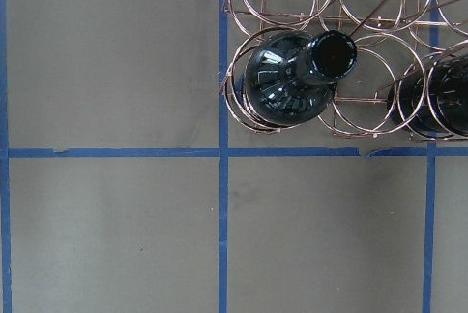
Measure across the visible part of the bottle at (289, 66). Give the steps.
Real size: about 6.6 cm
Edge pixels: (258, 47), (332, 94)
Apparent size = sqrt((332 - 258)^2 + (94 - 47)^2) = 88 px
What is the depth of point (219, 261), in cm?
51.2
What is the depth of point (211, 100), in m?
0.499
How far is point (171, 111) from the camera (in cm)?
49.9
